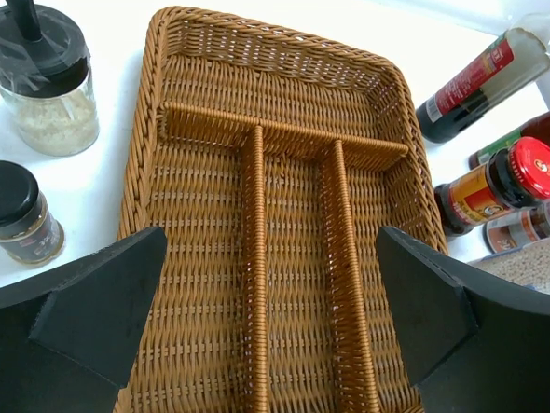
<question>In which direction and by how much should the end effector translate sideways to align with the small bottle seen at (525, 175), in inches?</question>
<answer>From here, 9.0in to the right.</answer>
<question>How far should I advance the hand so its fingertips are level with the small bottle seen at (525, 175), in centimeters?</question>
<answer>The small bottle seen at (525, 175): 14.2cm.</answer>
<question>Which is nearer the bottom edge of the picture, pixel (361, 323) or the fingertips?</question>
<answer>Pixel (361, 323) is closer to the bottom edge than the fingertips.</answer>
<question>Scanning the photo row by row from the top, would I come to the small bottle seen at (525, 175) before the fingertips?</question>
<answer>Yes.</answer>
